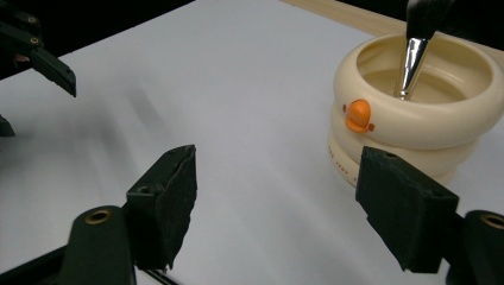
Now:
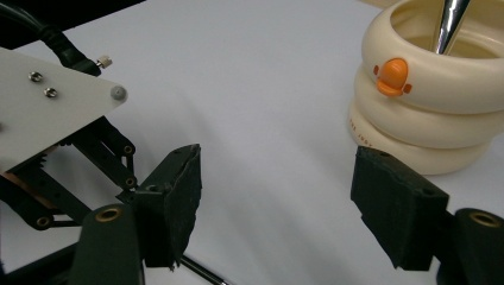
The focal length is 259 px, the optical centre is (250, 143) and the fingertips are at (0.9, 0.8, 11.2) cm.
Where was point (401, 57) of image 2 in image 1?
[364, 99]
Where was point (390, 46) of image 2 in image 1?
[356, 88]
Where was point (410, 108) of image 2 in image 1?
[378, 143]
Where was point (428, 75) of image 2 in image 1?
[389, 116]
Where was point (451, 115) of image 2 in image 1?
[413, 150]
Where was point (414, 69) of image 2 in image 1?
[376, 110]
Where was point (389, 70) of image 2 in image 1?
[354, 110]
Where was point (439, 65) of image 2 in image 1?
[397, 108]
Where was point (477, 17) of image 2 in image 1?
[439, 54]
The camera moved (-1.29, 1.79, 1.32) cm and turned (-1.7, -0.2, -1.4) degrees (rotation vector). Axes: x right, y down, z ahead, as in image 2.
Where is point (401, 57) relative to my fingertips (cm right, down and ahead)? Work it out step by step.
In image 1: (364, 99)
Lens distortion: small
With the camera's turn undone = (364, 99) rotated by (1.7, 0.2, 1.4) degrees = (367, 94)
Parallax in y = 94 - 57 = 37 px
Pixels from centre = 94 - 143 = -49 px
Depth = (focal length * move down - pixels from centre * move ahead) / parallax = (259 * 1.79 - (-49) * 1.32) / 37 = (463.61 - (-64.68)) / 37 = 528.29 / 37 = 14.3 cm
Right of the camera = (x - centre x) * depth / focal length = (401 - 250) * 14.3 / 259 = 8.3 cm
Down from the camera = (y - centre y) * depth / focal length = (57 - 143) * 14.3 / 259 = -4.7 cm
Offset = (right, down, depth) - fingertips = (8.3, -4.7, 14.3) - (0.9, 0.8, 11.2) = (7.4, -5.5, 3.1) cm
Would the fingertips close on that exact spot? no
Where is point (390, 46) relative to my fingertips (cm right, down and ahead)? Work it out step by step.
In image 1: (356, 88)
Lens distortion: small
With the camera's turn undone = (356, 88) rotated by (1.7, 0.2, 1.4) degrees = (359, 82)
Parallax in y = 82 - 46 = 36 px
Pixels from centre = 82 - 143 = -61 px
Depth = (focal length * move down - pixels from centre * move ahead) / parallax = (259 * 1.79 - (-61) * 1.32) / 36 = (463.61 - (-80.52)) / 36 = 544.13 / 36 = 15.1 cm
Right of the camera = (x - centre x) * depth / focal length = (390 - 250) * 15.1 / 259 = 8.2 cm
Down from the camera = (y - centre y) * depth / focal length = (46 - 143) * 15.1 / 259 = -5.7 cm
Offset = (right, down, depth) - fingertips = (8.2, -5.7, 15.1) - (0.9, 0.8, 11.2) = (7.3, -6.5, 3.9) cm
Would the fingertips close on that exact spot? no
